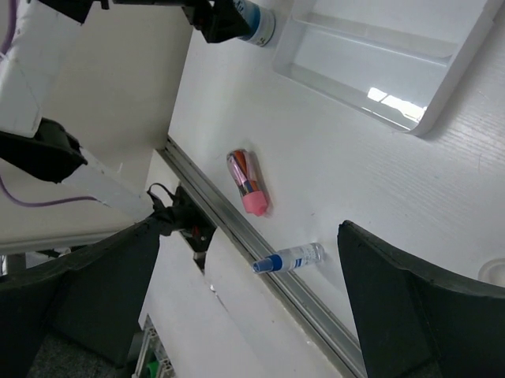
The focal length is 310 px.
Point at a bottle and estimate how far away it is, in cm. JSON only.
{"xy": [289, 257], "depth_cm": 44.2}
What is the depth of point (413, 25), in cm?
37.6
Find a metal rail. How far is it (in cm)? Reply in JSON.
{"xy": [237, 228], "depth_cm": 66.1}
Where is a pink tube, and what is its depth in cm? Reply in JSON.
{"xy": [249, 182], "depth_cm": 57.5}
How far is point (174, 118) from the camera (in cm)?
86.4
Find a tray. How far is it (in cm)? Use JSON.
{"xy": [370, 67], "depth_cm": 42.1}
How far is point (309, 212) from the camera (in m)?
0.51
